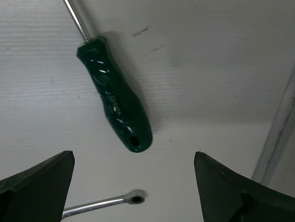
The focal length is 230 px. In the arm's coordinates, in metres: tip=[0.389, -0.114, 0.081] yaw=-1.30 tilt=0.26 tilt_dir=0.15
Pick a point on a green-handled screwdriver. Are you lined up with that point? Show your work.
Green-handled screwdriver: pixel (116, 111)
Spot straight below the gripper: (133, 123)
Error right in the picture ≈ -0.013 m
Error up in the picture ≈ 0.011 m
Picture right, in the arm's axes = (cos(yaw), sin(yaw)) = (cos(-1.30), sin(-1.30)) = (0.267, -0.964)
Picture up, in the arm's axes = (-sin(yaw), cos(yaw)) = (0.964, 0.267)
Move = error right × picture right + error up × picture up = -0.013 × (0.267, -0.964) + 0.011 × (0.964, 0.267) = (0.007, 0.015) m
Goal = tip + move = (0.389, -0.114) + (0.007, 0.015) = (0.396, -0.099) m
Length of the move = √(0.007² + 0.015²) = 0.017 m
Lined up (within 0.02 m)? 0.017 < 0.02, so yes
